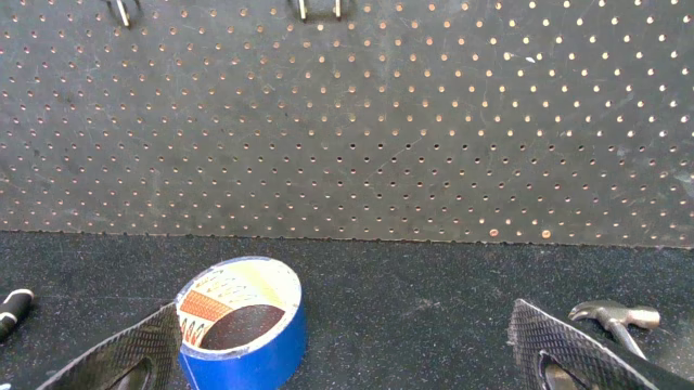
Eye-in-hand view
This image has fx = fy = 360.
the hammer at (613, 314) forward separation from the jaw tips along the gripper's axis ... 12.1 centimetres
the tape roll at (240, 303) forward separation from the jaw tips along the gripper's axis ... 14.5 centimetres
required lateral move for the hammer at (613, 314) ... right
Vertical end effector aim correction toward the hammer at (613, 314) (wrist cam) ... down
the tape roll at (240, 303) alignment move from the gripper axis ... 9.1 centimetres to the left, 14.5 centimetres down
